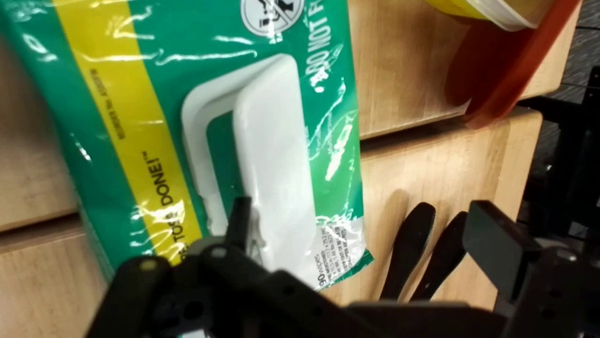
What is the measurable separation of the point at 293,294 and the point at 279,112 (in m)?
0.102

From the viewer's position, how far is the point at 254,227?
0.159 meters

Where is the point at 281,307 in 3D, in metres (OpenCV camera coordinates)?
(-0.004, 0.030, 0.085)

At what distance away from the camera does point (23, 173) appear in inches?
7.24

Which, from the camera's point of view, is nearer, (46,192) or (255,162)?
(255,162)

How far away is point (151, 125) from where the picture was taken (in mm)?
159

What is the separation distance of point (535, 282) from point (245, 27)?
0.451ft

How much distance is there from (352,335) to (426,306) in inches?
1.20

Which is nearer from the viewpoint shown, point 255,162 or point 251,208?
point 251,208

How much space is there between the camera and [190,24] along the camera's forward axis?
156 millimetres

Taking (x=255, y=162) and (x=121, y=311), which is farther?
(x=255, y=162)

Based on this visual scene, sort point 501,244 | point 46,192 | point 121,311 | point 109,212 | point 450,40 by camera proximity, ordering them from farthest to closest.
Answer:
point 450,40
point 46,192
point 109,212
point 501,244
point 121,311

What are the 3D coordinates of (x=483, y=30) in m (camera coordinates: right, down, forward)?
(0.138, -0.104, 0.302)

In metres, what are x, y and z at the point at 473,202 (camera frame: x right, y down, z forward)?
(0.070, 0.013, 0.160)

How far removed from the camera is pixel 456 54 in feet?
0.978

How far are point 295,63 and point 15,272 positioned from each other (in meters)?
0.175

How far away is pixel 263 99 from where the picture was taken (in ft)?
0.550

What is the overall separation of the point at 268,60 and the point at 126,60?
59 mm

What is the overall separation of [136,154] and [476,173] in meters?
0.310

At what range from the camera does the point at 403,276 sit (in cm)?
33.2

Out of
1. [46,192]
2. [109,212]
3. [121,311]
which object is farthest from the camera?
[46,192]

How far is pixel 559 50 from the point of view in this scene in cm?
36.3

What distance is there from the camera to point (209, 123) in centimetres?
16.7
